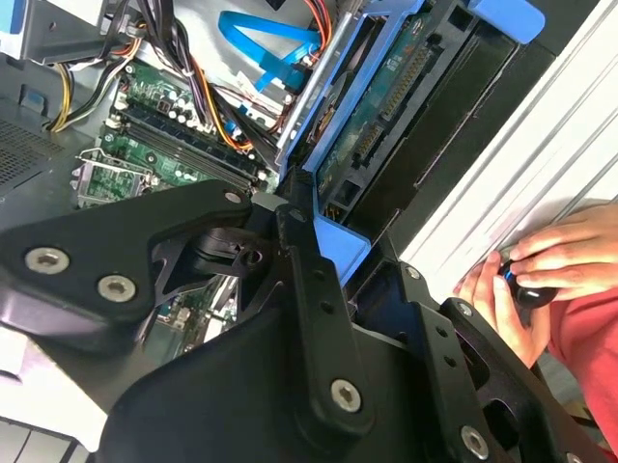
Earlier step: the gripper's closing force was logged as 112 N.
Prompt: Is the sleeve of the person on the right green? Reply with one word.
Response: No

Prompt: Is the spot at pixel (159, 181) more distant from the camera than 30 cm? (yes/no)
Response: Yes

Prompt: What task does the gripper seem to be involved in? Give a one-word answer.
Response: Disassembly

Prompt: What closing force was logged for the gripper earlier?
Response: The logged closing force was 112 N.

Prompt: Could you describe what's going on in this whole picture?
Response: A black robotic gripper reaches into an open computer case with green circuit boards, bundled cables and blue plastic parts. On the right, a person in a red top holds a small black object in their hands. The case rests near a pale surface with long grooves.

